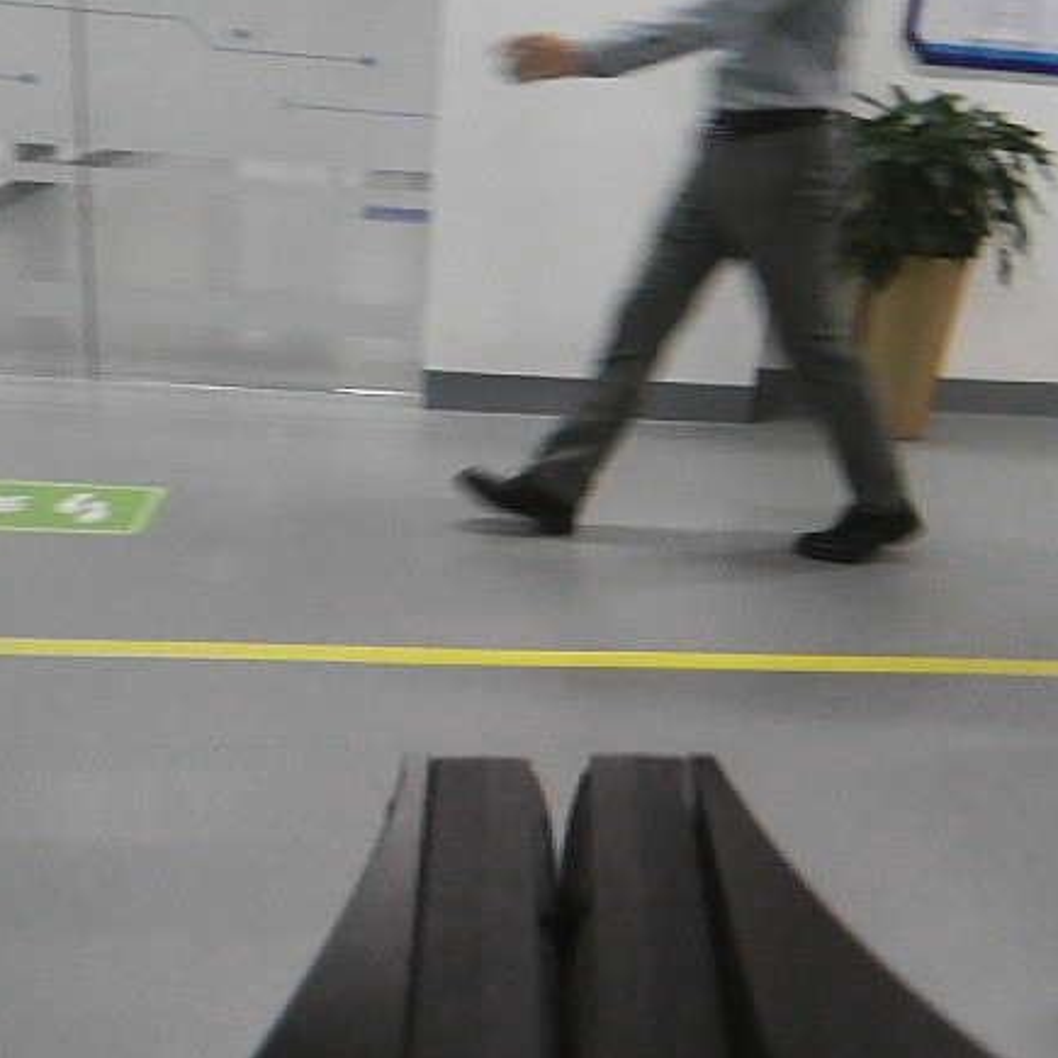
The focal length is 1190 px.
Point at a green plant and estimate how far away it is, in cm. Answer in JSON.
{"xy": [944, 166], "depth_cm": 310.6}
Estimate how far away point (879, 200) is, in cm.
319.7
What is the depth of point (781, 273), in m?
2.098
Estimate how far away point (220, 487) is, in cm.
267.4
